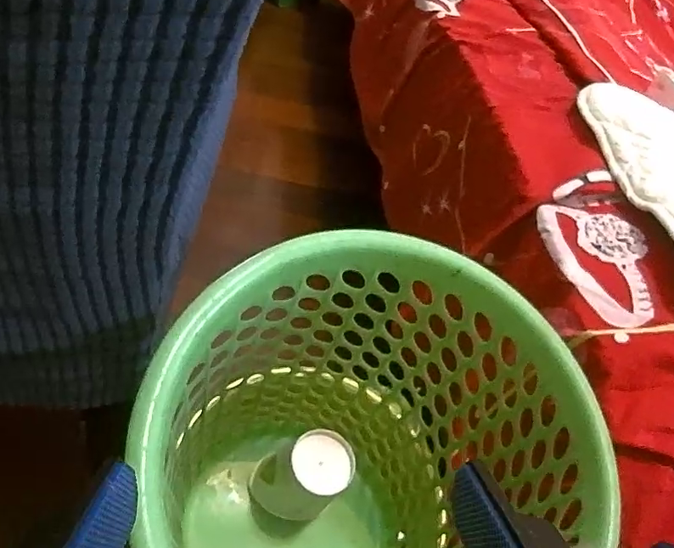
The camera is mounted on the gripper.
What's the distance to the green perforated basket at pixel x=589, y=462 from the camera position (centimetres)? Reply in plain English.
Answer: From the lens, the green perforated basket at pixel x=589, y=462 is about 26.8 cm away.
Report the depth value at the upturned white cup at pixel x=305, y=483. Answer in centimetres. Reply in plain English.
Answer: The camera sees the upturned white cup at pixel x=305, y=483 at a depth of 35.9 cm.
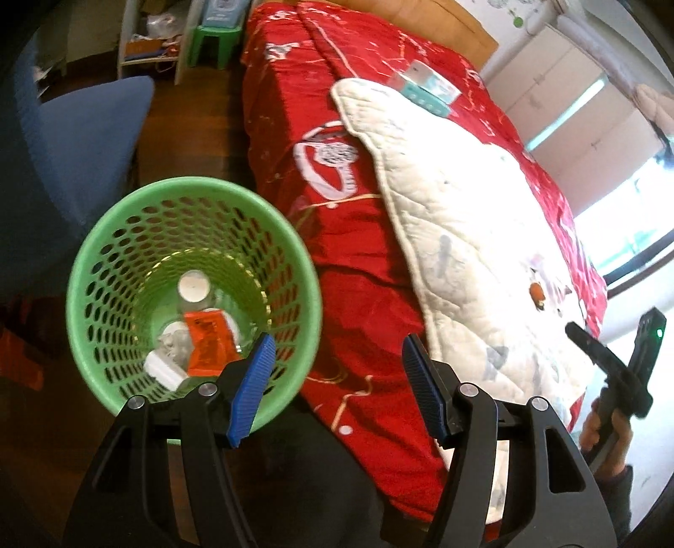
What's the distance to the spot at pixel x=485, y=326 from the camera position (centimetres)? Reply in plain English.
Answer: From the lens, the spot at pixel x=485, y=326 is about 23.1 cm away.
Report the depth value at the spot at pixel x=434, y=116. Answer in centimetres. Reply in plain English.
Answer: The camera sees the spot at pixel x=434, y=116 at a depth of 46.9 cm.
